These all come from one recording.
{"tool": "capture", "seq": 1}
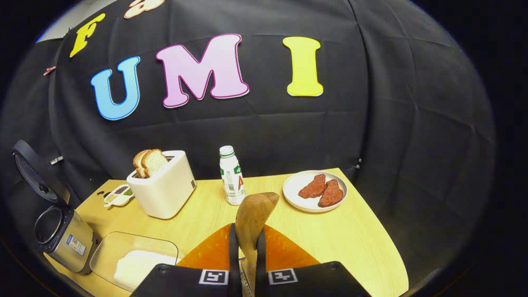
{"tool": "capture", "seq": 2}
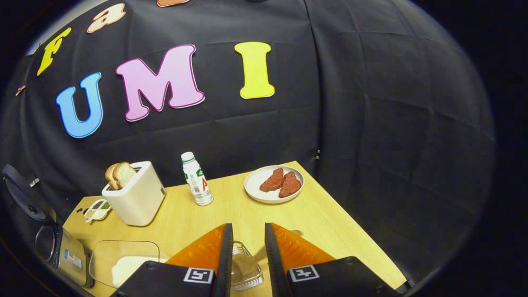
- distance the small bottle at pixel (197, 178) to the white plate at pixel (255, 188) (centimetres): 20.3
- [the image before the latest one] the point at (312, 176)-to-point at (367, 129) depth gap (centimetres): 16.7
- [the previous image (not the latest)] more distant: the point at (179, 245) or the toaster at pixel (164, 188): toaster at pixel (164, 188)
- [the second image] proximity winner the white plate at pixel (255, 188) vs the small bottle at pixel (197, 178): small bottle
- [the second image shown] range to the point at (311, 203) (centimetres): 45.5
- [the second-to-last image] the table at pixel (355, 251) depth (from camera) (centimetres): 25.9
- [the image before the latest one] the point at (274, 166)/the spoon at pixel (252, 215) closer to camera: spoon at pixel (252, 215)
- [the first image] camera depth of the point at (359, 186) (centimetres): 79.9
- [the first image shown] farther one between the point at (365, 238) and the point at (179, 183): point at (179, 183)
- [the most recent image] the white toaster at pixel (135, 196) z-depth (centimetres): 36.1
